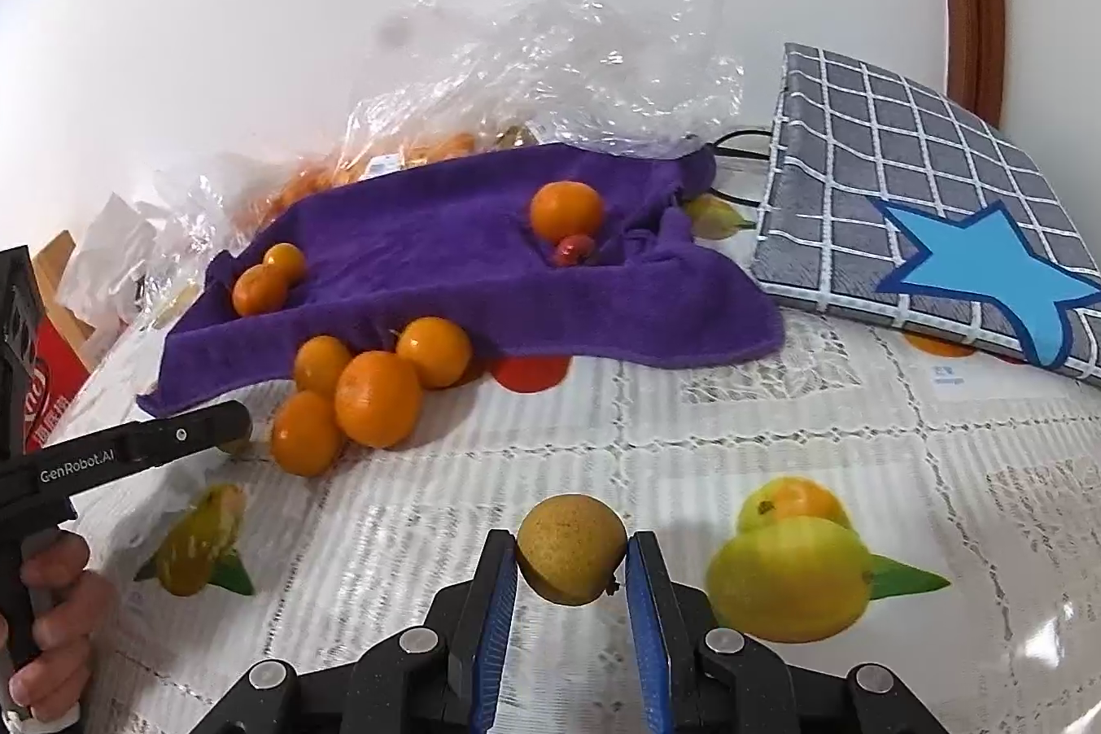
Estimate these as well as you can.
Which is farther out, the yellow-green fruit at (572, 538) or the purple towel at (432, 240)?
the purple towel
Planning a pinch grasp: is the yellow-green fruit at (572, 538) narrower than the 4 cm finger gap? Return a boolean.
true
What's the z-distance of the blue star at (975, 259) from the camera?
about 20.5 cm
